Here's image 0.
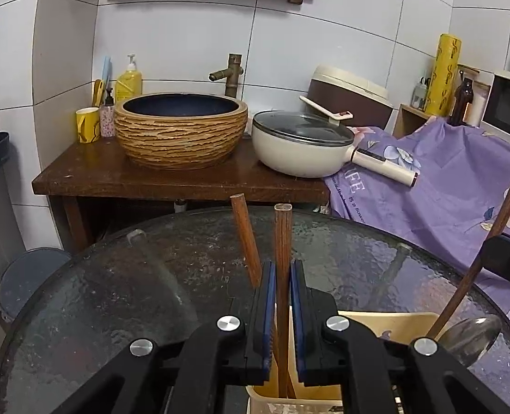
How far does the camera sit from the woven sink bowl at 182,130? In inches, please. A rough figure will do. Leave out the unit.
24

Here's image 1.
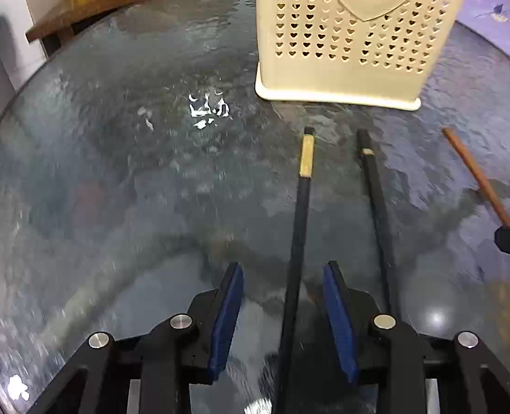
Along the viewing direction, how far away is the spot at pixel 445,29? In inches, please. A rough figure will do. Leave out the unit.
5

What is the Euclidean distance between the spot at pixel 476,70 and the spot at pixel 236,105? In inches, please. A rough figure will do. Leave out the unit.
12

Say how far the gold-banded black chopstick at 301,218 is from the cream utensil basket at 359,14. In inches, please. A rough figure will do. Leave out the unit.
5

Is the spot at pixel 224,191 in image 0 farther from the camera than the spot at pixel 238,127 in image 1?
yes

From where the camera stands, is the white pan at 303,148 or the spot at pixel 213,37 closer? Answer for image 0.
white pan at 303,148

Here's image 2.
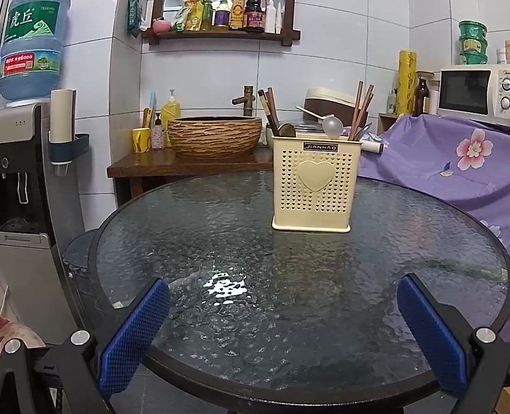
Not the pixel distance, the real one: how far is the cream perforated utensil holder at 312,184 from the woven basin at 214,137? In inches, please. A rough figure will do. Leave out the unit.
24

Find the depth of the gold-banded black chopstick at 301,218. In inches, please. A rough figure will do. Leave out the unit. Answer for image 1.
6

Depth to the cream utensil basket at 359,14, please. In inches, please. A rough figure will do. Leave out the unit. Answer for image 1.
5

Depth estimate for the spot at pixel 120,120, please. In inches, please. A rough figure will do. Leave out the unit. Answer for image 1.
8

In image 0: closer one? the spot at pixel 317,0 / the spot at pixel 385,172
spot at pixel 385,172

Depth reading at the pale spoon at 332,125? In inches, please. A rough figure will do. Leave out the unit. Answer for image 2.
18

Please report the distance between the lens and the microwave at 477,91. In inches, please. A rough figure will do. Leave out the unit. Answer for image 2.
32

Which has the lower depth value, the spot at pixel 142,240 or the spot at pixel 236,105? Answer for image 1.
spot at pixel 142,240

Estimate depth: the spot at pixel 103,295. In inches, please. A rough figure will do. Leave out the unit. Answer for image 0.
14

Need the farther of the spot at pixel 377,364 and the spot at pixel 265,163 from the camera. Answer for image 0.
spot at pixel 265,163

